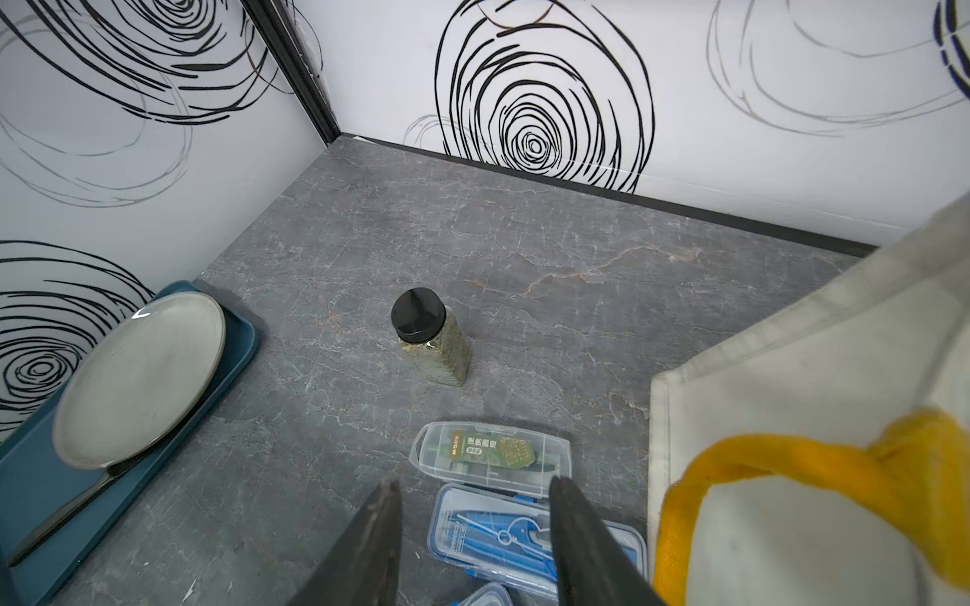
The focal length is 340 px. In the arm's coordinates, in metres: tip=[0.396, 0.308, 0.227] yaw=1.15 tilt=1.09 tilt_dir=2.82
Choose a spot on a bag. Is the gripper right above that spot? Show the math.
Bag: at (788, 367)
Going straight down, the gripper lands at: (523, 537)
Gap right in the picture ≈ 0.137 m
Gap up in the picture ≈ 0.057 m
Picture right, in the arm's axes = (cos(yaw), sin(yaw)) = (cos(1.15), sin(1.15)) = (0.408, 0.913)
Picture up, in the arm's axes = (-sin(yaw), cos(yaw)) = (-0.913, 0.408)
Move = gap right × picture right + gap up × picture up = 0.137 × (0.408, 0.913) + 0.057 × (-0.913, 0.408) = (0.004, 0.148) m
New position = tip + move = (0.396, 0.308) + (0.004, 0.148) = (0.400, 0.456) m
Length of the move = √(0.004² + 0.148²) = 0.148 m
Lined up (within 0.02 m)? 0.148 ≥ 0.02, so no
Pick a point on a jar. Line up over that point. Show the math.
Jar: at (435, 341)
Going straight down, the gripper lands at: (523, 537)
Gap right in the picture ≈ -0.058 m
Gap up in the picture ≈ 0.120 m
Picture right, in the arm's axes = (cos(yaw), sin(yaw)) = (cos(1.15), sin(1.15)) = (0.408, 0.913)
Picture up, in the arm's axes = (-sin(yaw), cos(yaw)) = (-0.913, 0.408)
Move = gap right × picture right + gap up × picture up = -0.058 × (0.408, 0.913) + 0.120 × (-0.913, 0.408) = (-0.133, -0.004) m
New position = tip + move = (0.396, 0.308) + (-0.133, -0.004) = (0.263, 0.304) m
Length of the move = √((-0.133)² + (-0.004)²) = 0.133 m
Already lined up (within 0.02 m)? 0.133 ≥ 0.02, so no
